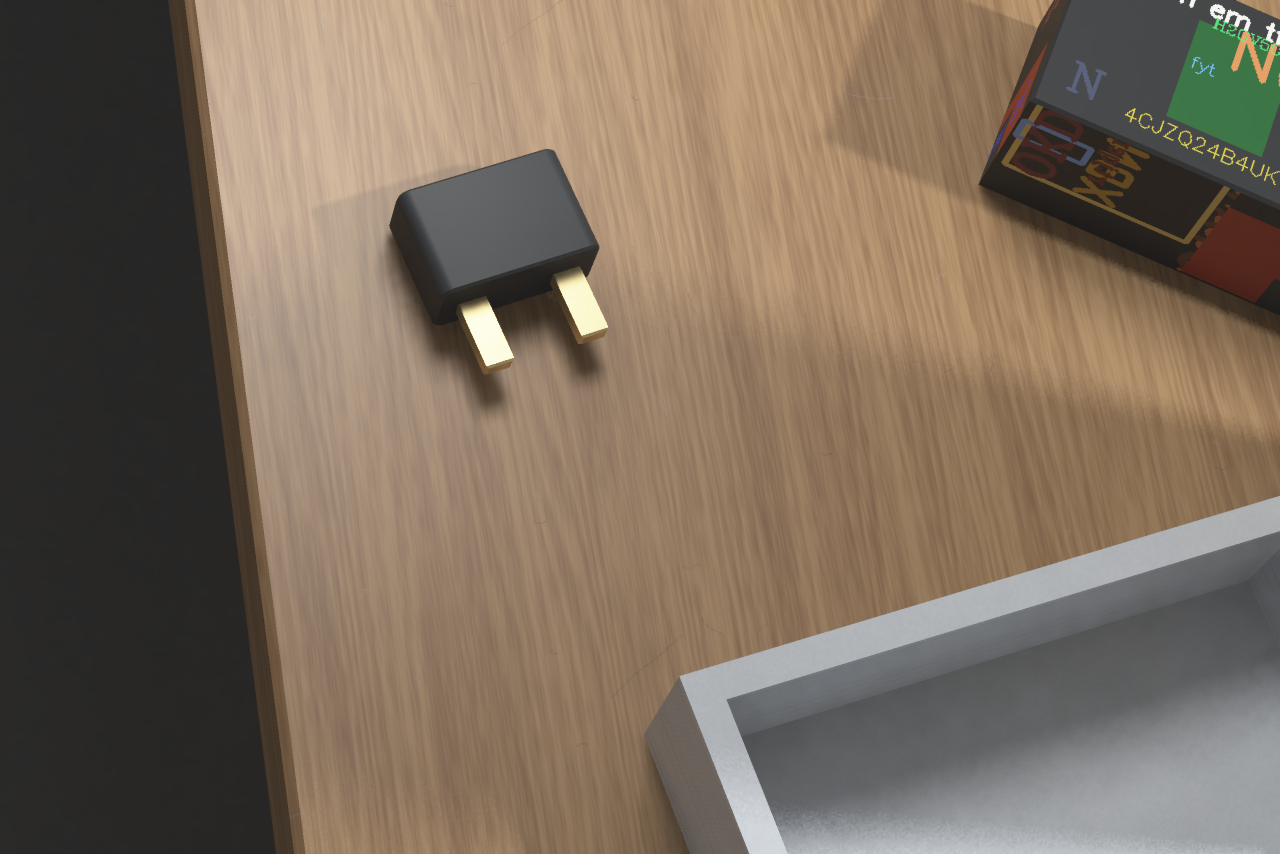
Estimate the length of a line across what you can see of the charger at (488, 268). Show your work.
Physical size ≈ 3.9 cm
Endpoints: (418, 291), (593, 235)
Size in the image = sqrt((593 - 418)^2 + (291 - 235)^2) = 184 px
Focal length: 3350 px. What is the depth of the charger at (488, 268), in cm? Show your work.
Distance from the camera = focal length * physical size / size in the image = 3350 * 3.9 / 184 = 71.0 cm
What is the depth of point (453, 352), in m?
0.711
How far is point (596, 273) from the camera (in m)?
0.726
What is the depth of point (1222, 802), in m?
0.700
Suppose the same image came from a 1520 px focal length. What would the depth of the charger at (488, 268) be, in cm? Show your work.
Distance from the camera = focal length * physical size / size in the image = 1520 * 3.9 / 184 = 32.2 cm
